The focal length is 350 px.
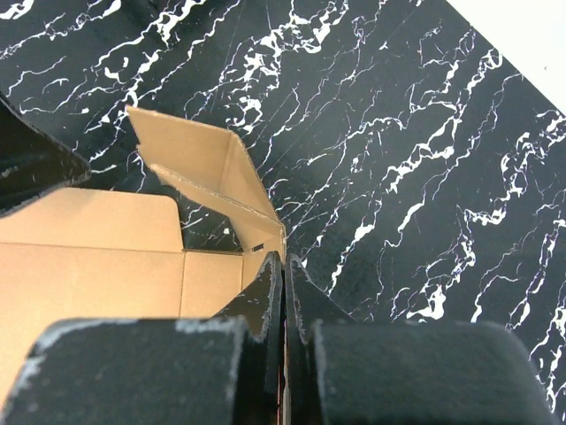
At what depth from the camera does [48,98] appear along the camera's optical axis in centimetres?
34.3

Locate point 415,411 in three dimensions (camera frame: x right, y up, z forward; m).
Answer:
(0.011, -0.016, 0.029)

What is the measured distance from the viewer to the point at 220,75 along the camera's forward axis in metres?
0.388

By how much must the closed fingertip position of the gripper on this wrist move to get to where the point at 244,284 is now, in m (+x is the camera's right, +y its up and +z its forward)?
(-0.041, -0.050, 0.203)

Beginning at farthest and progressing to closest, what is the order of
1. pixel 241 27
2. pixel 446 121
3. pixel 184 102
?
pixel 446 121 → pixel 241 27 → pixel 184 102

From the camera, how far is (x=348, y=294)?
1.265ft

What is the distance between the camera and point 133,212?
0.335m

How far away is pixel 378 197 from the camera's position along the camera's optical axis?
0.412 meters

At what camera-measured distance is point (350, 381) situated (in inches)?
1.19

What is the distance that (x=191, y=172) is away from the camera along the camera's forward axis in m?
0.204

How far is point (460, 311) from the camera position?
1.360ft

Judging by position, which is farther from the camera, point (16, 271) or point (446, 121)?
point (446, 121)

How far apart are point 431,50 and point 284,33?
0.203m

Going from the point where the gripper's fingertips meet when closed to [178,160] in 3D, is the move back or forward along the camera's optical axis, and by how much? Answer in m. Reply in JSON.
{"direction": "forward", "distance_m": 0.050}

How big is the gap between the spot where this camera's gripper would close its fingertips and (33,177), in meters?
0.169

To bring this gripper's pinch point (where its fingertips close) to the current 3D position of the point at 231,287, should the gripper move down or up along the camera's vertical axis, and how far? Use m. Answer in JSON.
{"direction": "down", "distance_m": 0.053}

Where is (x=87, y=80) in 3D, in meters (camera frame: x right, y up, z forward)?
(-0.205, 0.141, 0.354)

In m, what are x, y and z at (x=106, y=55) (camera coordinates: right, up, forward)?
(-0.190, 0.170, 0.362)

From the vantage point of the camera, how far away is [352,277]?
1.277 feet

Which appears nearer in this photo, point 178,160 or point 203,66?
point 178,160

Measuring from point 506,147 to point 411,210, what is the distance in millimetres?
177

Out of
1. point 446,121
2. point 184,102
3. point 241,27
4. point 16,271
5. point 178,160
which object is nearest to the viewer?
point 178,160

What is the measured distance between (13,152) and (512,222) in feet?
1.710

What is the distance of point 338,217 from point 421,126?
16.8 cm

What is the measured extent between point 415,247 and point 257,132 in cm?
22.9

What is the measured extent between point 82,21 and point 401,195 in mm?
401

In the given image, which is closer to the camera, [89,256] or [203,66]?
[89,256]
